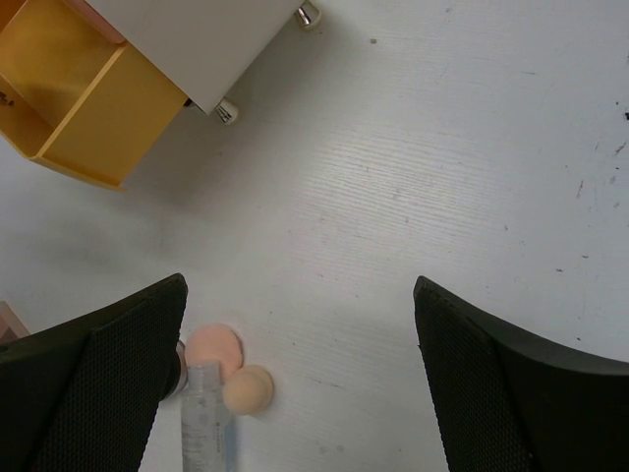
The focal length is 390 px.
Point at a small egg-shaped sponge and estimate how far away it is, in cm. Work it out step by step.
Position in the image: (248, 390)
Edges: (248, 366), (248, 414)
Span in pixels = 414 - 366 = 48 px
Real span ≈ 4.1 cm
Depth = focal length · real span / span in pixels = 390 · 4.1 / 48 = 33.3 cm
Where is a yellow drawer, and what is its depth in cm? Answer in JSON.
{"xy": [85, 103], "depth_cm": 23.1}
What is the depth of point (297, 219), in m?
0.368
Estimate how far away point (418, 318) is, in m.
0.142
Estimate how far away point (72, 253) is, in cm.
42.6
